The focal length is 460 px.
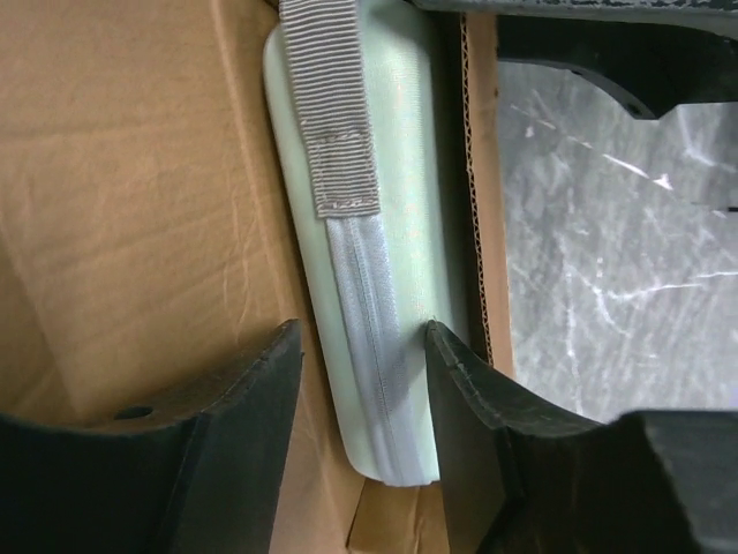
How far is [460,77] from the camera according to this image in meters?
0.136

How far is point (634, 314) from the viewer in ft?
1.210

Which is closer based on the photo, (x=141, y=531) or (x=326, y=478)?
(x=141, y=531)

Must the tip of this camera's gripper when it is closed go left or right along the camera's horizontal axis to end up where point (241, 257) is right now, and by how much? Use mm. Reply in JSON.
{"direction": "left", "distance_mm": 33}

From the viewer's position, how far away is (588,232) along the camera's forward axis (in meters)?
0.312

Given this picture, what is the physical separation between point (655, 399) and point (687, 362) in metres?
0.058

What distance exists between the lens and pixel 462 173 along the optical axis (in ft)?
0.491

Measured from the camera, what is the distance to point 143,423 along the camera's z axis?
6.7cm

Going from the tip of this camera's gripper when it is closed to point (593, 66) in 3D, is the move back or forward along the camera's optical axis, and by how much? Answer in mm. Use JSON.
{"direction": "forward", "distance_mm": 32}

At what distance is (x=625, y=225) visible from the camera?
0.334m

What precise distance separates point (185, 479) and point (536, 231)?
259 mm

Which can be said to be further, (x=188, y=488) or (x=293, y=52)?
(x=293, y=52)

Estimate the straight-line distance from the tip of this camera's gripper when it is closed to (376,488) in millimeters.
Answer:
103

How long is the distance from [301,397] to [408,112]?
100mm

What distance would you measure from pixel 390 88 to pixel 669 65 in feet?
0.439

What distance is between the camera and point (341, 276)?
137 mm

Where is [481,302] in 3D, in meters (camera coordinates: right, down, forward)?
(0.035, 0.010, 0.153)

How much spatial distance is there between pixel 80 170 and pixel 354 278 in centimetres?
7.4

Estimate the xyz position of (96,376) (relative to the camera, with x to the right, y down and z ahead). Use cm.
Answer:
(-5.7, 2.1, 9.1)

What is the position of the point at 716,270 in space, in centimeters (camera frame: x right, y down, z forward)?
(32.7, -0.3, 43.3)

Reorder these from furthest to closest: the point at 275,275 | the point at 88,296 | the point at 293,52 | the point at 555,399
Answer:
the point at 555,399, the point at 275,275, the point at 293,52, the point at 88,296

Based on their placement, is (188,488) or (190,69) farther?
(190,69)

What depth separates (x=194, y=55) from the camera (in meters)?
0.108

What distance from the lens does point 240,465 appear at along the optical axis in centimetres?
8.7

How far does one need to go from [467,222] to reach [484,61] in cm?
5.0

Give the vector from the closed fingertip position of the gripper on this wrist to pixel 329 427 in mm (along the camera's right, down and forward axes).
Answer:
(-14, 42, 29)

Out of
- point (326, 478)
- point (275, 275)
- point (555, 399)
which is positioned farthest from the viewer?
point (555, 399)
